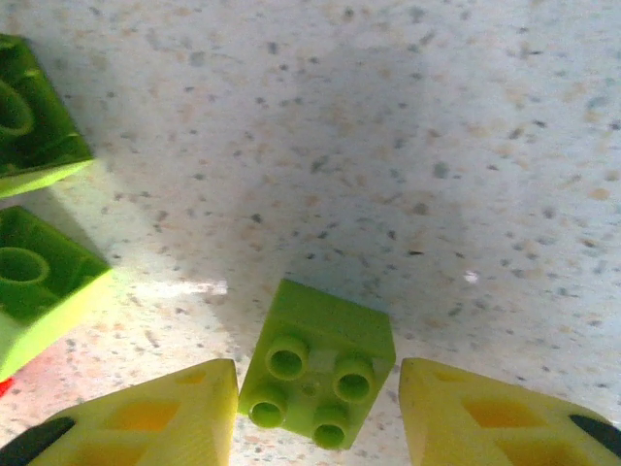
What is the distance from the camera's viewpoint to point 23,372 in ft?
0.412

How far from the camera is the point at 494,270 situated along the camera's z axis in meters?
0.096

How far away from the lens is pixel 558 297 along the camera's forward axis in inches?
3.81

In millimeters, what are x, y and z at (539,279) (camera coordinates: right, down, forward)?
(58, 11, 96)

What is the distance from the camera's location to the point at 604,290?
0.095 m

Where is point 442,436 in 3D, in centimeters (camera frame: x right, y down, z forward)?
(2.3, 3.5, 6.5)

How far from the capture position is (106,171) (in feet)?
0.323

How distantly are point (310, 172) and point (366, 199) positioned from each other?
15 millimetres

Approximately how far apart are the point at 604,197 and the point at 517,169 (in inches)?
0.85

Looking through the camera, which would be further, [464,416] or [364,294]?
[364,294]

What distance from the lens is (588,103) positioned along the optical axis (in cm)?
8.1

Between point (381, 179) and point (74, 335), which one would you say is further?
point (74, 335)

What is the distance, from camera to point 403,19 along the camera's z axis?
80mm

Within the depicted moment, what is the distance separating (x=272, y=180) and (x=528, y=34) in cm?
6.4

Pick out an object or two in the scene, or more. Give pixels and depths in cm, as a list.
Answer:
- lime brick (320, 370): 9.0 cm

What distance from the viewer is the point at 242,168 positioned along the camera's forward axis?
0.094 meters
